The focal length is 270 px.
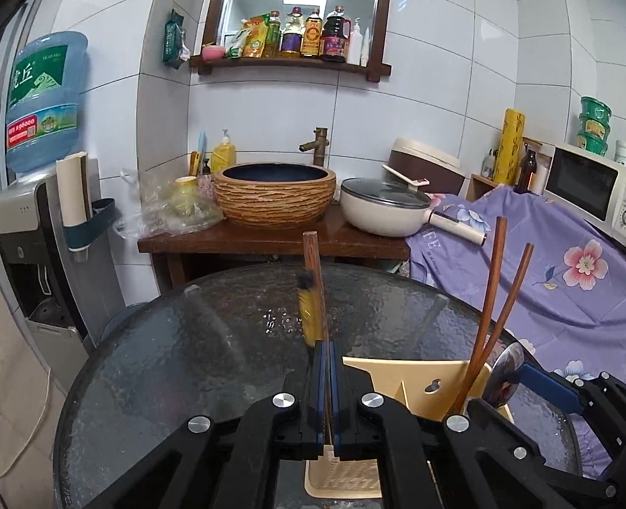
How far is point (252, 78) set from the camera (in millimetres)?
902

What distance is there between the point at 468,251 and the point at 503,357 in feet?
2.24

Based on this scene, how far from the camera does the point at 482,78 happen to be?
899 millimetres

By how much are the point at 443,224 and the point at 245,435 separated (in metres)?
0.79

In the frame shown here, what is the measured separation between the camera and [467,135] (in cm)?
104.0

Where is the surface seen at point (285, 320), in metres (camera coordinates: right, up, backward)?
(-0.046, -0.110, -0.448)

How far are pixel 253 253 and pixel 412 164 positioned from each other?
0.62 meters

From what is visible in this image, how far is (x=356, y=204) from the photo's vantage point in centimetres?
75.5

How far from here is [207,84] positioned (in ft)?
2.92

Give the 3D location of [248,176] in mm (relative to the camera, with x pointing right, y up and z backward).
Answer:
(-235, 283, -940)

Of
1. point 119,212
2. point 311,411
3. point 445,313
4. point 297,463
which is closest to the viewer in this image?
point 311,411

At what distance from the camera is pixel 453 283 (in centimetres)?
70.4

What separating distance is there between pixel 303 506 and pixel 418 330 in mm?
347

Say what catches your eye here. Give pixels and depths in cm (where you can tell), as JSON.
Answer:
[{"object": "water dispenser", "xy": [41, 227]}, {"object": "basin", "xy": [277, 190], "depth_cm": 68.8}, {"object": "pan", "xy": [383, 204], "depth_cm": 71.2}]

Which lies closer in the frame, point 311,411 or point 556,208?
point 311,411

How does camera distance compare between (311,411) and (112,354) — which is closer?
(311,411)

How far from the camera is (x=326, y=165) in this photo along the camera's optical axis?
3.573ft

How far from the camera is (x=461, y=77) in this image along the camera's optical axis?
908 millimetres
